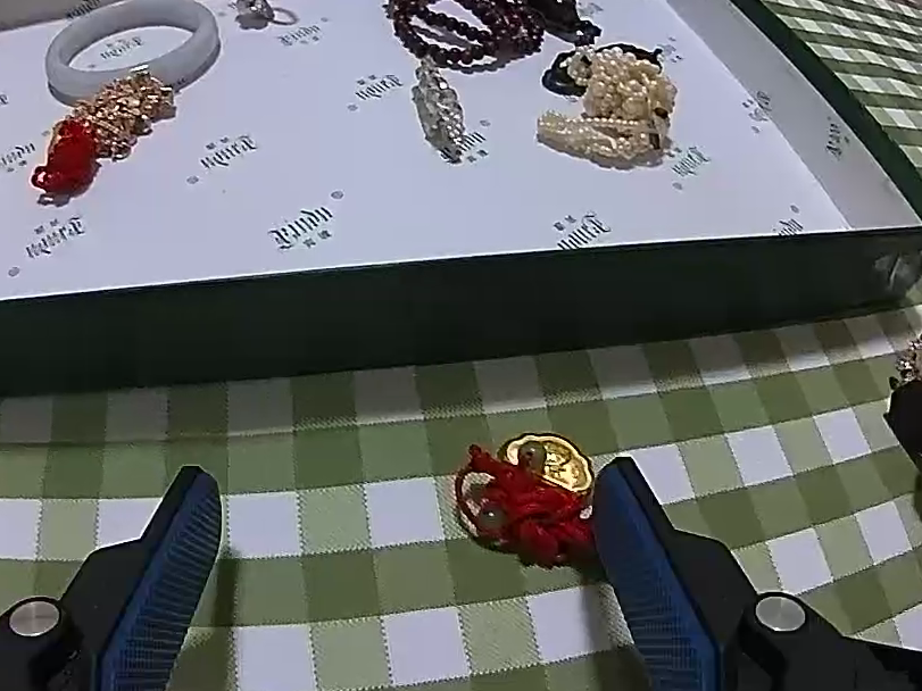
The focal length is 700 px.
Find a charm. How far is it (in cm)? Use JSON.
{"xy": [531, 491], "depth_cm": 13.4}
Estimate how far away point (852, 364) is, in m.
0.170
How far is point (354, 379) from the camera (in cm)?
16.0
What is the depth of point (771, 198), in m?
0.210
